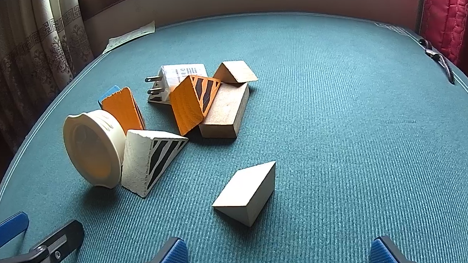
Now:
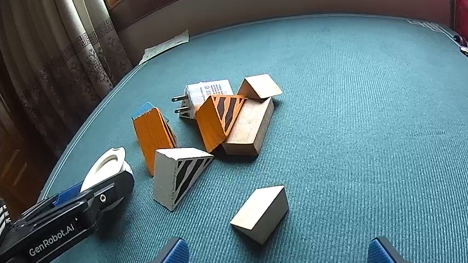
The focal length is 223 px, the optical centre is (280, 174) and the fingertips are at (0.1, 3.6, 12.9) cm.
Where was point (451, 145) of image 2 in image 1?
[422, 132]
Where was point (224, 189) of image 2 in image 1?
[202, 172]
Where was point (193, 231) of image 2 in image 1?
[170, 218]
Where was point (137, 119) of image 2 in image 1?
[106, 100]
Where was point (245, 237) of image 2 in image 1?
[230, 220]
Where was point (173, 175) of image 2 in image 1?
[147, 156]
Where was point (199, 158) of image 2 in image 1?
[174, 140]
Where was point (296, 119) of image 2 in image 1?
[272, 105]
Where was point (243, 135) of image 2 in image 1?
[221, 116]
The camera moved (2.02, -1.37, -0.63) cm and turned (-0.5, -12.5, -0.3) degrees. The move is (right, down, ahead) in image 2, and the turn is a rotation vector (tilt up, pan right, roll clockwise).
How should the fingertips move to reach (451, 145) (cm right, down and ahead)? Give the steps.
Same point in image 1: (422, 132)
Lens distortion: too large to triangulate
Depth ≈ 14.1 cm
Right of the camera ≈ 13.9 cm
Down from the camera ≈ -2.4 cm
Offset = (right, down, depth) - fingertips = (13.9, -2.4, 14.1) - (0.1, 3.6, 12.9) = (13.8, -6.0, 1.2) cm
Between the fingers? no
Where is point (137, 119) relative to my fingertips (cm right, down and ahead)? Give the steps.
Same point in image 1: (106, 100)
Lens distortion: too large to triangulate
Depth ≈ 17.4 cm
Right of the camera ≈ -13.4 cm
Down from the camera ≈ -5.1 cm
Offset = (right, down, depth) - fingertips = (-13.4, -5.1, 17.4) - (0.1, 3.6, 12.9) = (-13.5, -8.7, 4.5) cm
Between the fingers? no
